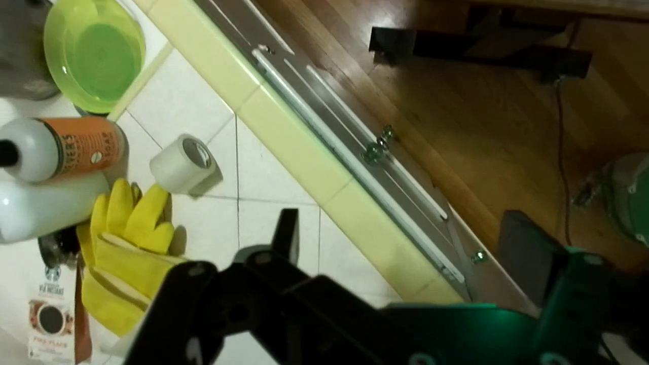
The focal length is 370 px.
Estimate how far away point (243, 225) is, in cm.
48.7
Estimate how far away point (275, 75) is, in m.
0.52
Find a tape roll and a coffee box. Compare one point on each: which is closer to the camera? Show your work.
Tape roll: at (182, 162), depth: about 42.7 cm
Coffee box: at (51, 320), depth: about 55.2 cm
Compare the depths: 42.7 < 55.2
Closer: tape roll
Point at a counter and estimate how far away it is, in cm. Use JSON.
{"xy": [274, 174], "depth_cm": 46.4}
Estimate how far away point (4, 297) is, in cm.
57.0
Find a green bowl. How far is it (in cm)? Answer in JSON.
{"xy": [102, 58], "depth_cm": 61.5}
